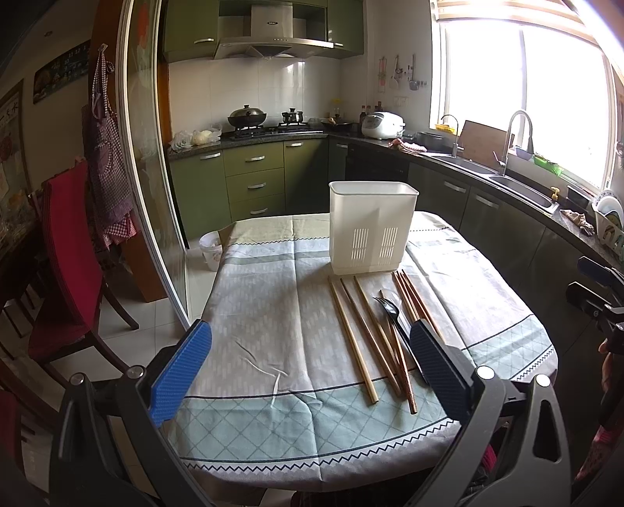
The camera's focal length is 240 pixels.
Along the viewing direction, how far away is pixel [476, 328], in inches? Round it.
12 in, roughly.
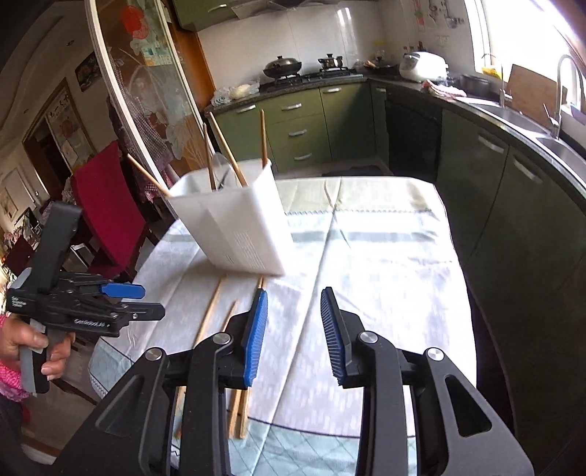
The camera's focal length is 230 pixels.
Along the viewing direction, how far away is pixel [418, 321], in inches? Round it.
9 in, roughly.
